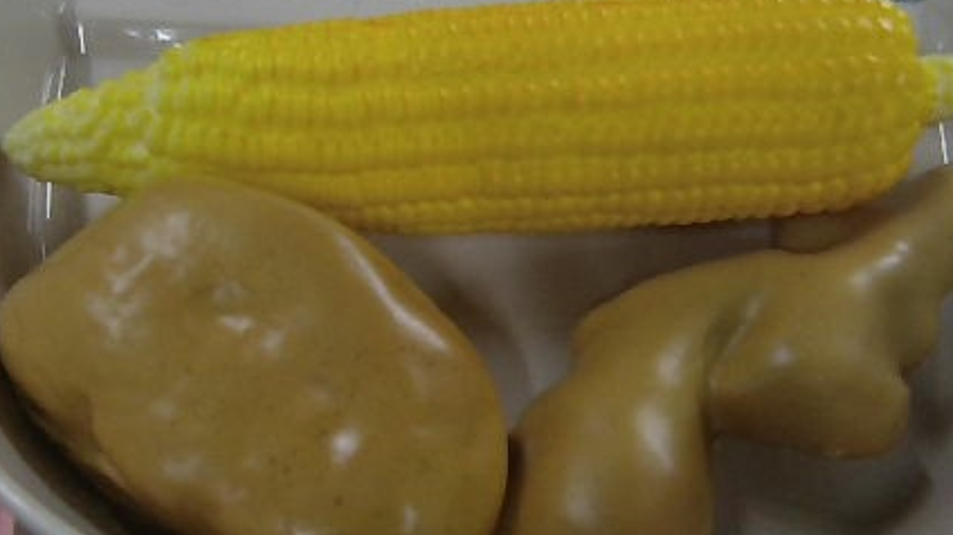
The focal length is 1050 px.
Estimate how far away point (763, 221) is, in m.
0.23
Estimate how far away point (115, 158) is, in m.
0.19
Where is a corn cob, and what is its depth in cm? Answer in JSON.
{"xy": [594, 113], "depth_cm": 19.6}
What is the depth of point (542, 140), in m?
0.20
